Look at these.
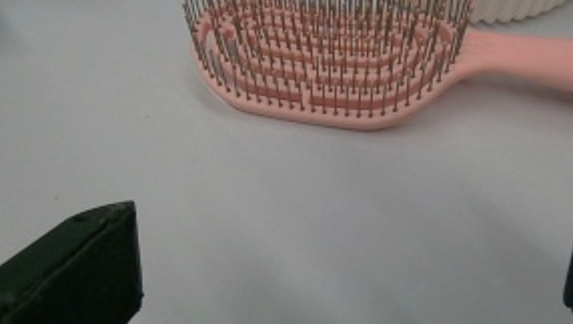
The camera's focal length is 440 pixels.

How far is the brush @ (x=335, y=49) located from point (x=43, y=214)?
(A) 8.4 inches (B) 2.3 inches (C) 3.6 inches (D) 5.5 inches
(D) 5.5 inches
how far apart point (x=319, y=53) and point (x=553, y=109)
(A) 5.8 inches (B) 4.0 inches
(B) 4.0 inches
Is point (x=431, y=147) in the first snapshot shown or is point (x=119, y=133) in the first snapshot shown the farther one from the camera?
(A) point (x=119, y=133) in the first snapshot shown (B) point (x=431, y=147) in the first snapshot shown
(A) point (x=119, y=133) in the first snapshot shown
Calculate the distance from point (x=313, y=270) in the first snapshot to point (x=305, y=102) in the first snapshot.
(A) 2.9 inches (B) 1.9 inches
(A) 2.9 inches
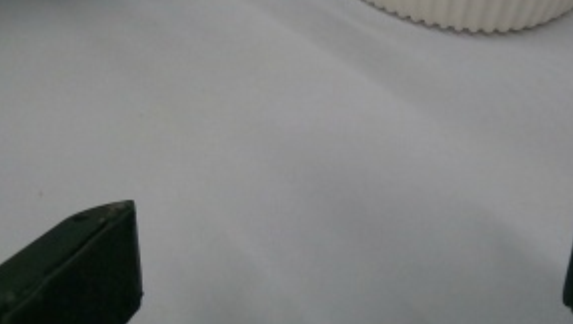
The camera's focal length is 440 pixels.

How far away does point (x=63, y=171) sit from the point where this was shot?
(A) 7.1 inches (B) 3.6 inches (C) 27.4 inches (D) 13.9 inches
(A) 7.1 inches
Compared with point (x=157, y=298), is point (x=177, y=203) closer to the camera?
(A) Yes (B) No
(B) No
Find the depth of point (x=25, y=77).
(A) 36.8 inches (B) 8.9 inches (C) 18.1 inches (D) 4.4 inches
(B) 8.9 inches
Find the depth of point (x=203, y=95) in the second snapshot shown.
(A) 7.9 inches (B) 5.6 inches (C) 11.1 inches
(A) 7.9 inches
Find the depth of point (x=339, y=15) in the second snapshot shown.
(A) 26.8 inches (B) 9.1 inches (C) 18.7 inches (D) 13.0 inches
(B) 9.1 inches
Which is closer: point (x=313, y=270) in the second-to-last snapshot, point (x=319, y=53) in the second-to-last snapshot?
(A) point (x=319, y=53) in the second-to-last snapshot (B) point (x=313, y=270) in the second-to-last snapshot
(B) point (x=313, y=270) in the second-to-last snapshot
